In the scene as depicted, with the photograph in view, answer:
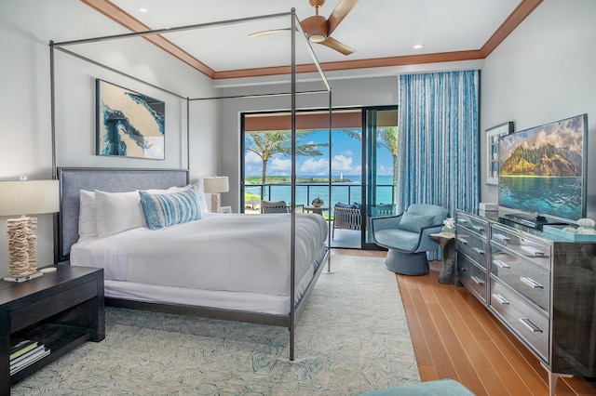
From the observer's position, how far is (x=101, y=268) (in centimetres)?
254

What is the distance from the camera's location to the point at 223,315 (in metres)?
2.34

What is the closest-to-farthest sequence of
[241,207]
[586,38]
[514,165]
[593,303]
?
[593,303] < [586,38] < [514,165] < [241,207]

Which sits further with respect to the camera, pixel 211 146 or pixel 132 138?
pixel 211 146

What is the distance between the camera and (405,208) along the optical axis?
500cm

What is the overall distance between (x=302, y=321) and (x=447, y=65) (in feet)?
13.2

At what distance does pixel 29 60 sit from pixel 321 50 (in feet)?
10.7

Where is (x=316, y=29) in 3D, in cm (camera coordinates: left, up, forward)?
(-17, 155, 306)

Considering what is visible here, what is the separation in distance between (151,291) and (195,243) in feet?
1.64

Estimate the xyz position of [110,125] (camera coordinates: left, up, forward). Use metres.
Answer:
(1.90, 0.73, 3.37)

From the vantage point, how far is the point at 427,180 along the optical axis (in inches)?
193

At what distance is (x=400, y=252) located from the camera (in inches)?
164

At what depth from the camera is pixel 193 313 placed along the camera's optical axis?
241cm

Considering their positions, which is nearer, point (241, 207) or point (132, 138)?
point (132, 138)

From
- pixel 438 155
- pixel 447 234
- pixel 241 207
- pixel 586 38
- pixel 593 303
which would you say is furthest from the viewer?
pixel 241 207

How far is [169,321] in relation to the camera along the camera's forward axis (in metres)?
2.83

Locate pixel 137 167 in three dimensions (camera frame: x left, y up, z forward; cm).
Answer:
(182, 34, 379)

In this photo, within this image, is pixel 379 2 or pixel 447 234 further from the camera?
pixel 447 234

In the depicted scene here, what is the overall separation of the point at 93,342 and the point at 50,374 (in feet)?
1.25

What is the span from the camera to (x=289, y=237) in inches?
100

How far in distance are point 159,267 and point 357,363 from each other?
1553 millimetres

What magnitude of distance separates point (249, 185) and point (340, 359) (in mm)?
4200

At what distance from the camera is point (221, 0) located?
3279 mm
